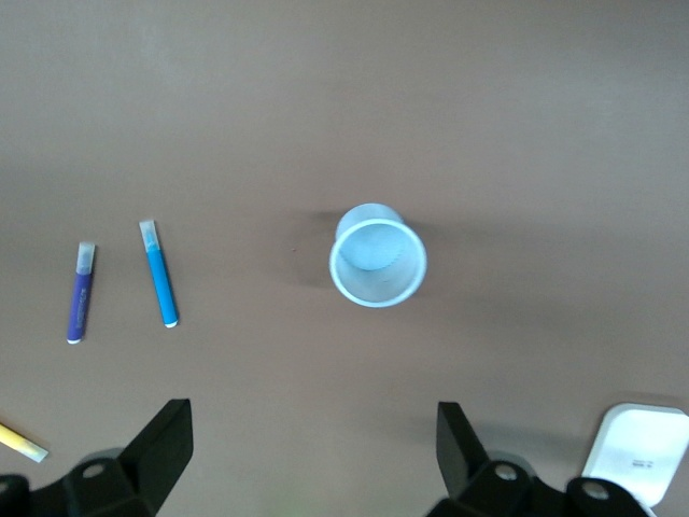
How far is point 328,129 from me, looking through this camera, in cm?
45 cm

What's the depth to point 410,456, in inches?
23 in

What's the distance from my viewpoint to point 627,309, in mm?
525 mm

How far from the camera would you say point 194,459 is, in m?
0.58 m

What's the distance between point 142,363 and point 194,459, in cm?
16 cm

